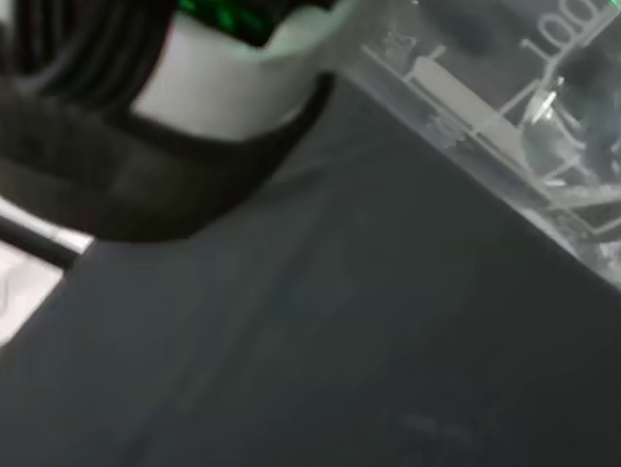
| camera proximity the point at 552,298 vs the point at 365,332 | The point at 552,298. |
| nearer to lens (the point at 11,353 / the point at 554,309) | The point at 554,309. |
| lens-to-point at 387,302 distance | 45.1cm. |
